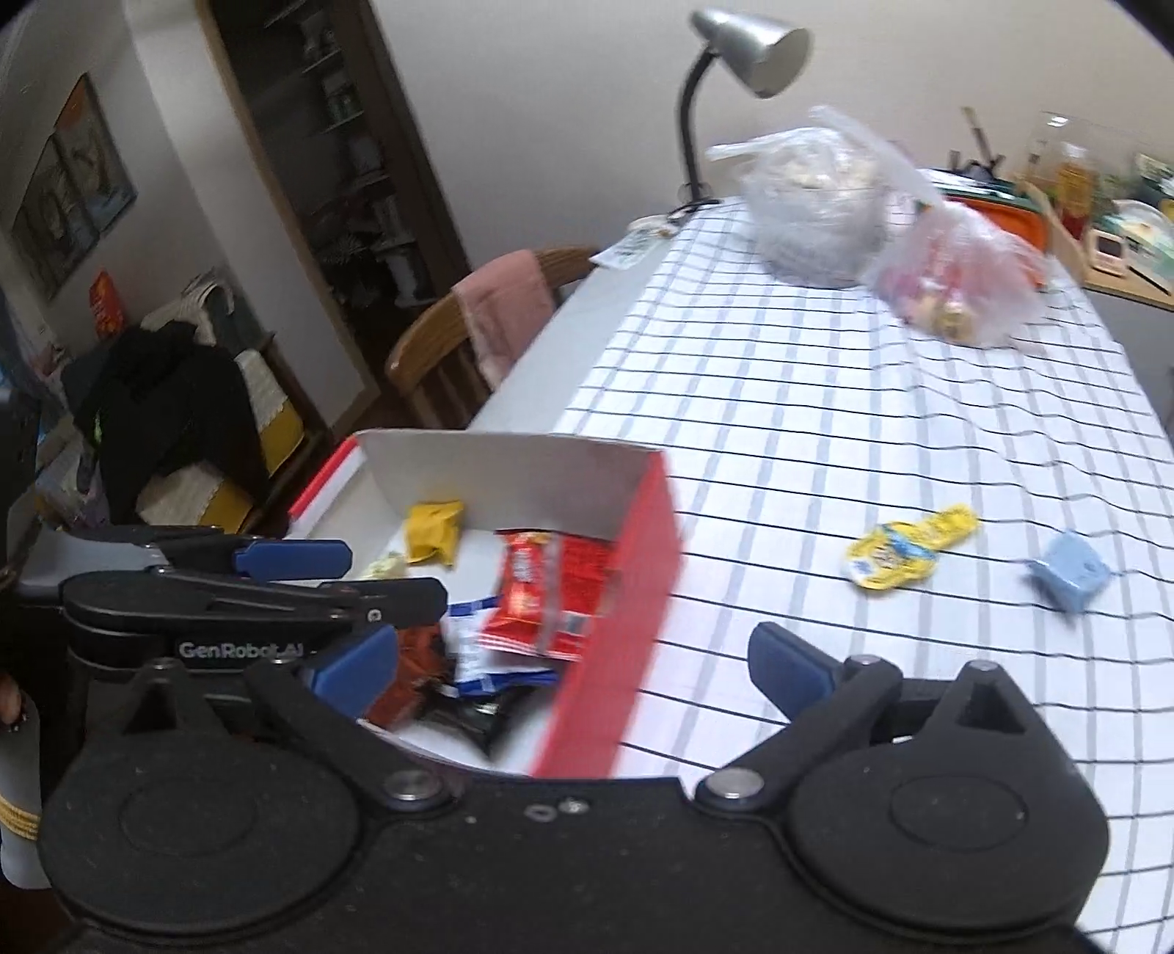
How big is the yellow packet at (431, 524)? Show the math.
True span ≈ 5.2 cm
Edges: (428, 562), (434, 503)
Apparent span = √((434 − 428)² + (562 − 503)²) = 59 px
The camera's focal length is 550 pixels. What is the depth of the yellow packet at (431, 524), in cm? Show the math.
Distance from the camera = focal length × true span ÷ apparent span = 550 × 5.2 ÷ 59 = 48.5 cm
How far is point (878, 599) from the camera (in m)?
0.33
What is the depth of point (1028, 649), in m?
0.27
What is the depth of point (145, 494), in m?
1.29
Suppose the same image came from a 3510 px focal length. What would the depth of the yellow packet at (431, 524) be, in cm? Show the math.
Distance from the camera = focal length × true span ÷ apparent span = 3510 × 5.2 ÷ 59 = 309.4 cm
